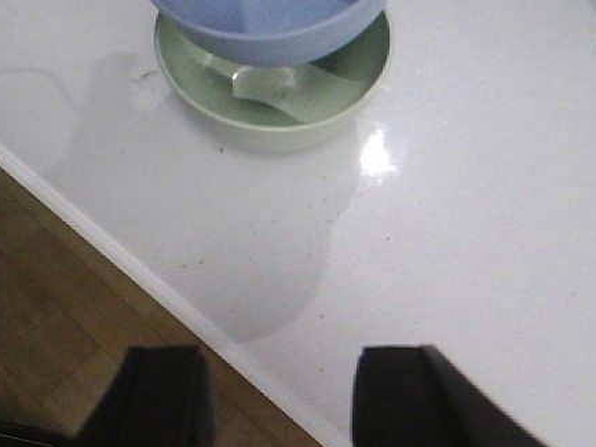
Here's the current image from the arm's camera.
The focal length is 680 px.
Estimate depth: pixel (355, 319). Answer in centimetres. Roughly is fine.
The depth is 37 centimetres.
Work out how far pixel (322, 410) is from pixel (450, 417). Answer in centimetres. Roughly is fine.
26 centimetres
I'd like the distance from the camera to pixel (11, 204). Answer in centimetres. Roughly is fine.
Close to 121 centimetres.
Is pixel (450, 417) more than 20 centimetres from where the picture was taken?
nope
